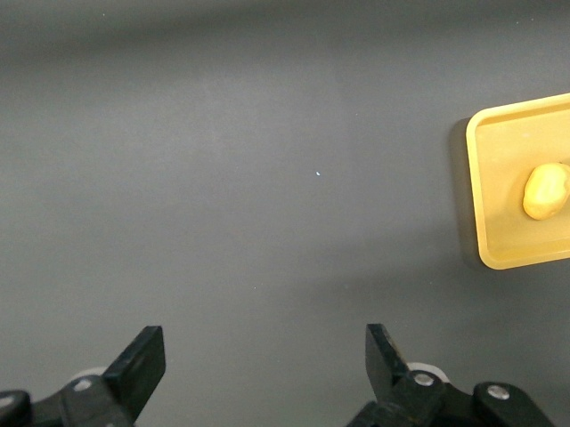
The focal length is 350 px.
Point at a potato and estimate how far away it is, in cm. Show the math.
Position in the image: (546, 190)
Edges: (545, 164), (545, 219)
Apparent span = 219 - 164 = 55 px
Physical span ≈ 8.8 cm
Depth = focal length · physical span / apparent span = 350 · 8.8 / 55 = 56.0 cm
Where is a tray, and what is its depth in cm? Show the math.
Position in the image: (490, 191)
Edges: (516, 104), (532, 263)
Apparent span = √((532 - 516)² + (263 - 104)²) = 160 px
Physical span ≈ 25.7 cm
Depth = focal length · physical span / apparent span = 350 · 25.7 / 160 = 56.2 cm
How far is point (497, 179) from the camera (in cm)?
56.6
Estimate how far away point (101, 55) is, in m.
0.55
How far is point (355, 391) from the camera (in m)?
0.62
